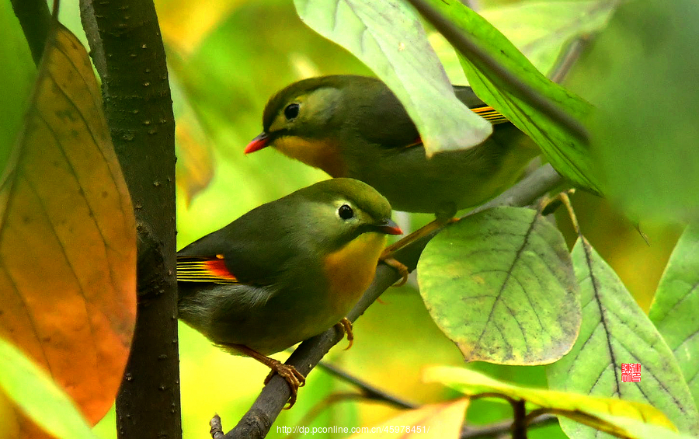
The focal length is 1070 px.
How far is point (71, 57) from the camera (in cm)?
37.1
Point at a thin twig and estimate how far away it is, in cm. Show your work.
Location: (374, 290)
Opposite edges: (225, 435), (549, 165)
Size in pixels = √((549 − 225)² + (435 − 165)²) = 422 px
Physical size ≈ 21.6 cm
Depth = focal length × physical size / size in pixels = 1070 × 21.6 / 422 = 54.8 cm
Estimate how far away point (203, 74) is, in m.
0.590
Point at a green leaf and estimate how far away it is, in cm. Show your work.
Location: (556, 401)
Opposite edges: (426, 373), (672, 426)
Size in pixels = √((672 − 426)² + (426 − 373)²) = 252 px
Physical size ≈ 8.3 cm
Depth = focal length × physical size / size in pixels = 1070 × 8.3 / 252 = 35.2 cm
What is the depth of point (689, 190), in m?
0.294
